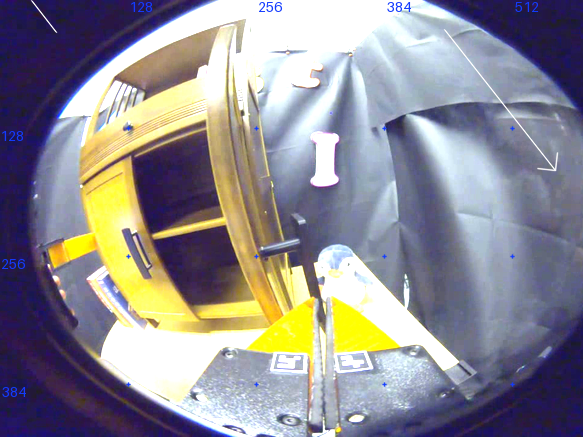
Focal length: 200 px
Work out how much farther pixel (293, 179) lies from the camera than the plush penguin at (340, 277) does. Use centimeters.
50.1 centimetres.
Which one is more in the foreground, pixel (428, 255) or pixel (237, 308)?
Pixel (237, 308).
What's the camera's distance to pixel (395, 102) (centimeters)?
58.2 centimetres.
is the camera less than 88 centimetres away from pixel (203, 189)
Yes.
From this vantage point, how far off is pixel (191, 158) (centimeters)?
60.9 centimetres.
